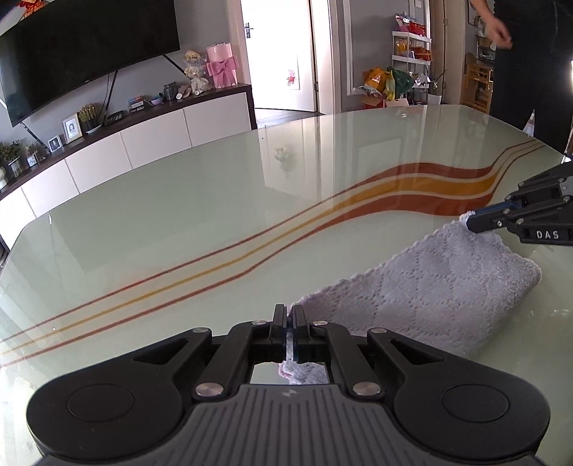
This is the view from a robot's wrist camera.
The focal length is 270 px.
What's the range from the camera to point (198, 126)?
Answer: Somewhere near 140.2 cm.
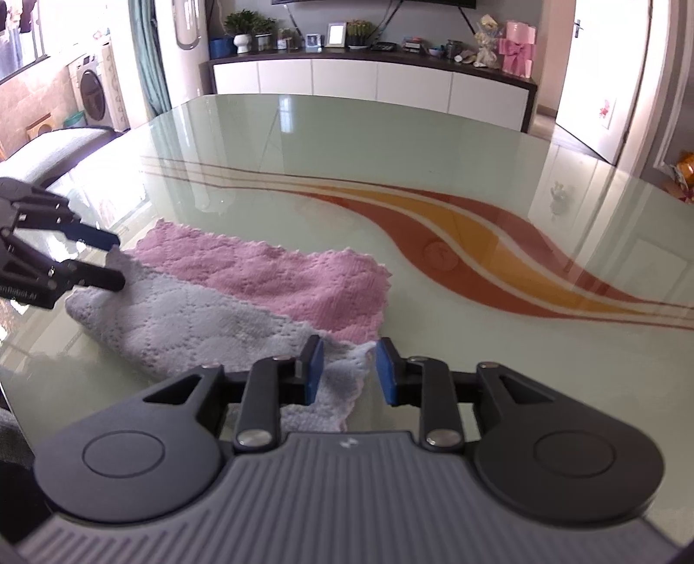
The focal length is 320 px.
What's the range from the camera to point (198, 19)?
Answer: Somewhere near 156.4 cm.
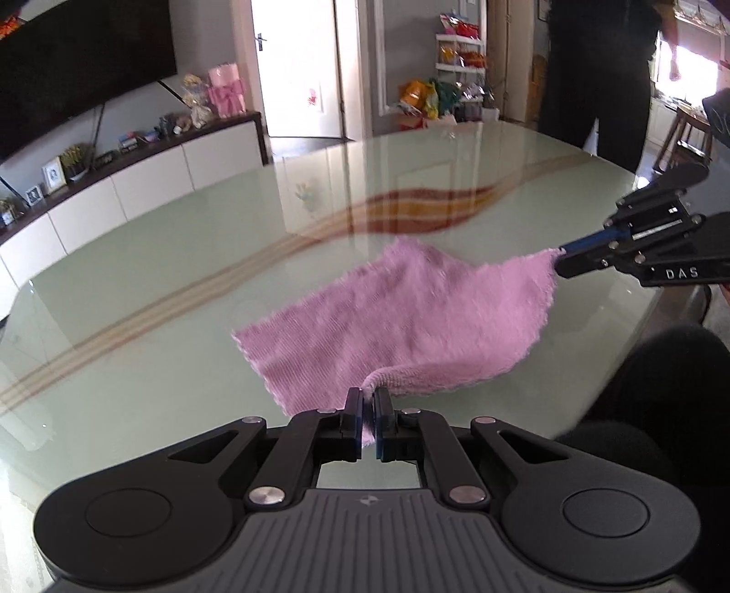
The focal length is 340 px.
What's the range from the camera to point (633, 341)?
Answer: Somewhere near 27.0 cm.
